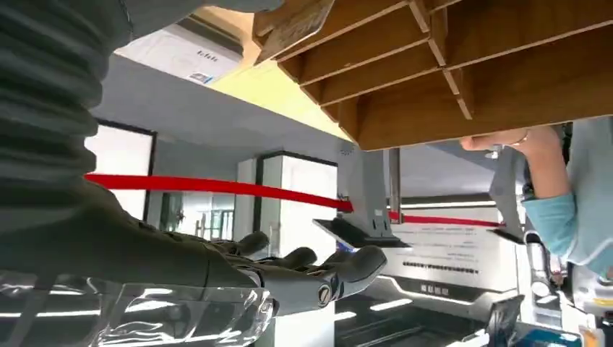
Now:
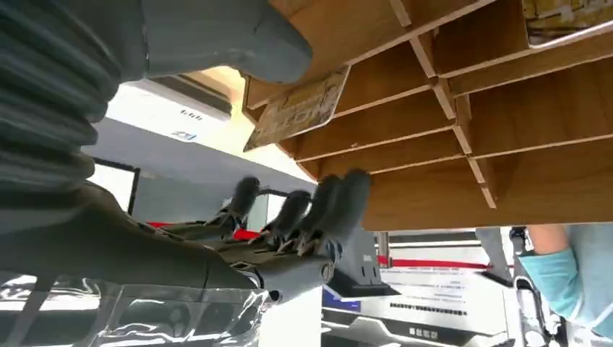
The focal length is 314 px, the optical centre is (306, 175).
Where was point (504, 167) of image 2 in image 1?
[483, 83]
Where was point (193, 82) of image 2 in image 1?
[206, 24]
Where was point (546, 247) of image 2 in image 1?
[547, 191]
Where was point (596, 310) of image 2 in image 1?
[589, 248]
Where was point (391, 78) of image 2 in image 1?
out of view
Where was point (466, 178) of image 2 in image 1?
[450, 96]
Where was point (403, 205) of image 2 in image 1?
[395, 126]
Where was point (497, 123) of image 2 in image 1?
[469, 37]
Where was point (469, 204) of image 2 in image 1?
[450, 118]
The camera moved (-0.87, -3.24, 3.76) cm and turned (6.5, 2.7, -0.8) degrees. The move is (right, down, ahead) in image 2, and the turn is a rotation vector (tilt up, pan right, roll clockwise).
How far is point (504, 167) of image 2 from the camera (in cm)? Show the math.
Same point in image 1: (483, 83)
Lens distortion: small
With the camera's turn undone = (483, 83) rotated by (-6.5, -2.7, 0.8) degrees = (461, 125)
Disparity in x = 461 - 504 = -43 px
Pixels from centre = 461 - 306 = 155 px
Depth = (focal length * move right - pixels from centre * move ahead) / disparity = (314 * (-0.87) - 155 * 3.76) / (-43) = (-273.18 - 582.8) / (-43) = -855.98 / (-43) = 19.9 cm
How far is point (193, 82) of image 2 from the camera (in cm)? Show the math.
Same point in image 1: (206, 24)
Lens distortion: small
With the camera's turn undone = (206, 24) rotated by (-6.5, -2.7, 0.8) degrees = (196, 62)
Disparity in y = 62 - 82 = -20 px
Pixels from centre = 62 - 175 = -113 px
Depth = (focal length * move down - pixels from centre * move ahead) / disparity = (314 * (-3.24) - (-113) * 3.76) / (-20) = (-1017.36 - (-424.88)) / (-20) = -592.48 / (-20) = 29.6 cm
